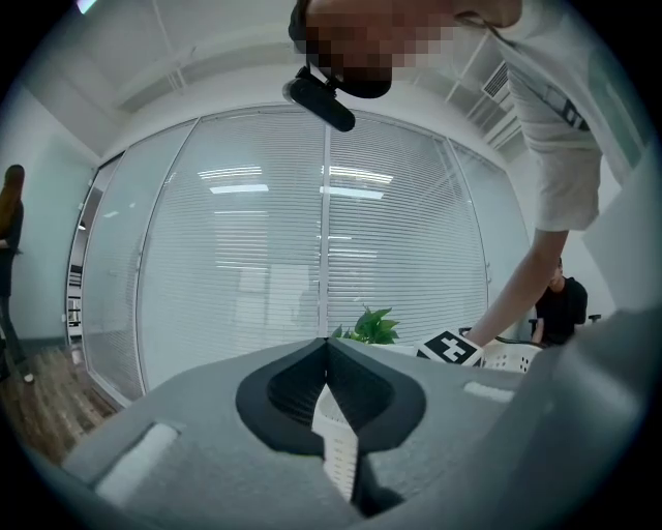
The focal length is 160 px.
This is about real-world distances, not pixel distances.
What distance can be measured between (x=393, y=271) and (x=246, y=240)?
2.383ft

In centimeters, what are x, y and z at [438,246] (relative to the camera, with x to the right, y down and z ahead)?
(62.2, -9.7, 79.8)

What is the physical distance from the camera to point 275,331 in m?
0.629

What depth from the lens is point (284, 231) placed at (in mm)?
713

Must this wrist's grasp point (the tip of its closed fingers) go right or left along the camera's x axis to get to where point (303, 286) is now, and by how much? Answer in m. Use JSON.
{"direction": "left", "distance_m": 0.128}

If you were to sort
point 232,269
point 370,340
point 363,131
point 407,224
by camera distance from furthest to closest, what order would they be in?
point 363,131 > point 407,224 > point 232,269 > point 370,340

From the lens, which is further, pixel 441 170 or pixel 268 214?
pixel 441 170

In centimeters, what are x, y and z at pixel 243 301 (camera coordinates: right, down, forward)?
(-38.9, 17.1, 63.4)

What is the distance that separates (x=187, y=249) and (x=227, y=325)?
1.441ft

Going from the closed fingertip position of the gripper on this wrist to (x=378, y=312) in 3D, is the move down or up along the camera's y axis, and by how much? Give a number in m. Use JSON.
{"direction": "down", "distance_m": 0.113}

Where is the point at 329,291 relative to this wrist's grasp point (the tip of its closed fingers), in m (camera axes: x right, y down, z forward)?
(-0.014, 0.071, 0.579)

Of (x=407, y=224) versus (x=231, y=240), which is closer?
(x=231, y=240)

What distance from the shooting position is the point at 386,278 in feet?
2.392

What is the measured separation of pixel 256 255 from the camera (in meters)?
0.677

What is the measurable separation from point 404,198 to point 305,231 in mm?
612

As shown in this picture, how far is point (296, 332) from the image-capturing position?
639 mm

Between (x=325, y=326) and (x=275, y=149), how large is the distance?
40.44 inches

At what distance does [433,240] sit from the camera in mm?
801

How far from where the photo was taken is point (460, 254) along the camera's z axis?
0.811 m

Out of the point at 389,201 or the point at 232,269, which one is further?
the point at 389,201

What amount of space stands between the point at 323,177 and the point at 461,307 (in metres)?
1.102

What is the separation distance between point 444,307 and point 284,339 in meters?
0.840

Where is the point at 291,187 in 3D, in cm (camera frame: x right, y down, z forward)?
(-20.7, -39.7, 75.7)

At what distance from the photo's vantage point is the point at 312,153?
81.5 cm

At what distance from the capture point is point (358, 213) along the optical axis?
774mm

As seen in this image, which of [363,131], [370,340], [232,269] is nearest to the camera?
[370,340]

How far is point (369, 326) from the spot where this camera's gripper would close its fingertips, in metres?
0.431
